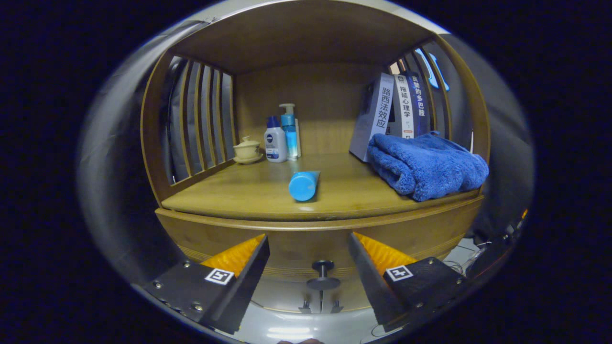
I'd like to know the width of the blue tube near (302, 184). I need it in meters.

Just about 0.030 meters.

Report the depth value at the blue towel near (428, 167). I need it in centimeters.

Estimated at 12.9 centimeters.

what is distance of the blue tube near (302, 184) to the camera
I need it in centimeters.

Depth: 16.8 centimeters.

